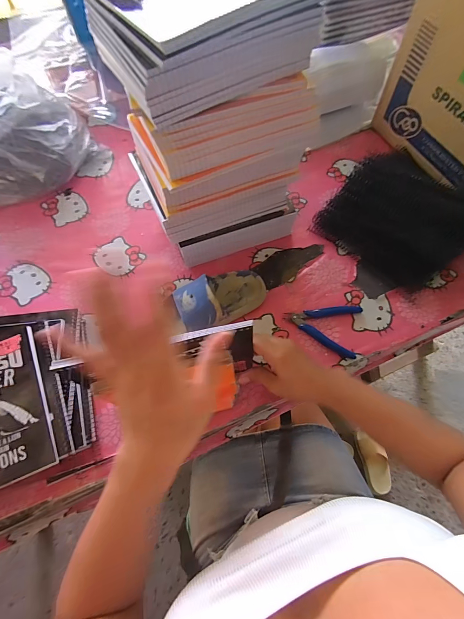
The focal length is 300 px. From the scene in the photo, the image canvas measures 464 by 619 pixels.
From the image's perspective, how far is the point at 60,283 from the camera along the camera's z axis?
53.3 cm

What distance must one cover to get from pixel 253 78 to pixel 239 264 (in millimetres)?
246

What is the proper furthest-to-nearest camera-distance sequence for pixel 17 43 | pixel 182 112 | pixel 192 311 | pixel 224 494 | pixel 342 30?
1. pixel 17 43
2. pixel 342 30
3. pixel 224 494
4. pixel 192 311
5. pixel 182 112

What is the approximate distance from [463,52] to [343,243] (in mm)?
322

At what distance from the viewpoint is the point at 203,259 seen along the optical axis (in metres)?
0.548

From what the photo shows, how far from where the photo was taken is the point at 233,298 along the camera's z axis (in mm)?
489

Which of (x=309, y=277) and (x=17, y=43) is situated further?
(x=17, y=43)

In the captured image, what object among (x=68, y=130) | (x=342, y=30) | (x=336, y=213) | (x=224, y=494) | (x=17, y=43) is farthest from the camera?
(x=17, y=43)

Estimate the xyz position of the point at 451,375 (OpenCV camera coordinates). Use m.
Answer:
(0.976, 0.297, 1.241)

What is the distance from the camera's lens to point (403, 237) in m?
0.492

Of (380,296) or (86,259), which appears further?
(86,259)

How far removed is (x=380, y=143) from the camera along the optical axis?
662 mm

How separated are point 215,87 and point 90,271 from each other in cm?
33.9

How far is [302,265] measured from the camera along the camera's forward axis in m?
0.532

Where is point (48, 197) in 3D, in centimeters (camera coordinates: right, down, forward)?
(-34.0, -20.2, 62.8)

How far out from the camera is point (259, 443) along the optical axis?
0.551m

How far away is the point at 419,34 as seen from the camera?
0.542m

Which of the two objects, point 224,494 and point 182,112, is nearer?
point 182,112

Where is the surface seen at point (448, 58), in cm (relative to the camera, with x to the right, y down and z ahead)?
(35.0, -39.4, 51.4)

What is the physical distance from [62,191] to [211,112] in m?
0.403

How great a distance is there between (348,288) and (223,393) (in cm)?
27.4

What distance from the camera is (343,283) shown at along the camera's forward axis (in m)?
0.509

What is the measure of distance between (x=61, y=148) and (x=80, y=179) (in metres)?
0.054
